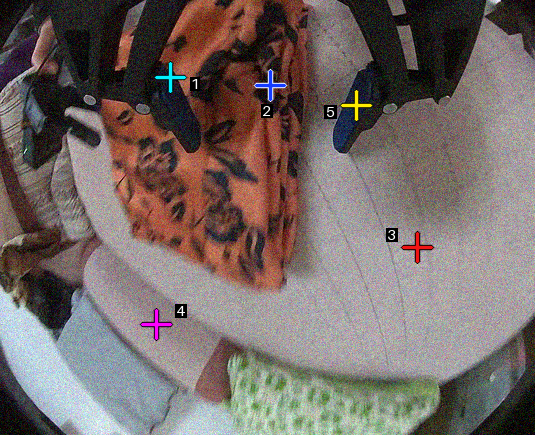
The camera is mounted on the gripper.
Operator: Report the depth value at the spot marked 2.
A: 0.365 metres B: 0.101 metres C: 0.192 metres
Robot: B: 0.101 metres
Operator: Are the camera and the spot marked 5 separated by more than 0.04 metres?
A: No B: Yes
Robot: B: Yes
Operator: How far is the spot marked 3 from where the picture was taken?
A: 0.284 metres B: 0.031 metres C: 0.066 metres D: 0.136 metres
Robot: D: 0.136 metres
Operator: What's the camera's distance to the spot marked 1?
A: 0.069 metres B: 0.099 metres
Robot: A: 0.069 metres
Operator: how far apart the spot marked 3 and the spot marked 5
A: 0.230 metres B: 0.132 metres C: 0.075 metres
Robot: B: 0.132 metres
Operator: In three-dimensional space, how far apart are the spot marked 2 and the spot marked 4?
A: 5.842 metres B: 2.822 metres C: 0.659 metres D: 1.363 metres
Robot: C: 0.659 metres
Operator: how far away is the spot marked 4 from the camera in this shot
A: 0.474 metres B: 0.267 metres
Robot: A: 0.474 metres
